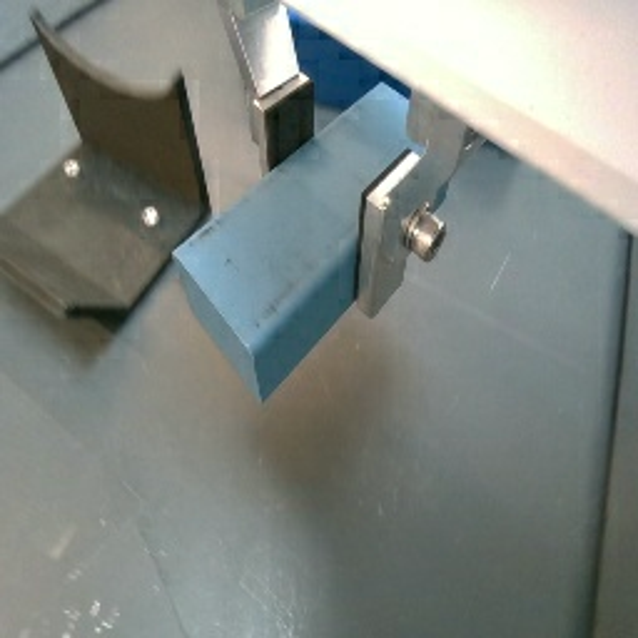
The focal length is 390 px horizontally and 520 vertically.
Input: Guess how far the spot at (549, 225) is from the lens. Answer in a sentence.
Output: The camera is 25.8 cm from the spot at (549, 225).
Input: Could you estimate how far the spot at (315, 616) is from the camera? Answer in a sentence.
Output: I'd say 15.9 cm.
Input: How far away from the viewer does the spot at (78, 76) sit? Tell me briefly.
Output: 24.8 cm, roughly.
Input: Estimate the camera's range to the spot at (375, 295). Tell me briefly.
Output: Roughly 12.5 cm.
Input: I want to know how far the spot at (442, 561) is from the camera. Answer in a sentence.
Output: The camera is 16.8 cm from the spot at (442, 561).
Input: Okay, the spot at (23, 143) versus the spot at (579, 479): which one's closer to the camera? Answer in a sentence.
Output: The spot at (579, 479) is closer.
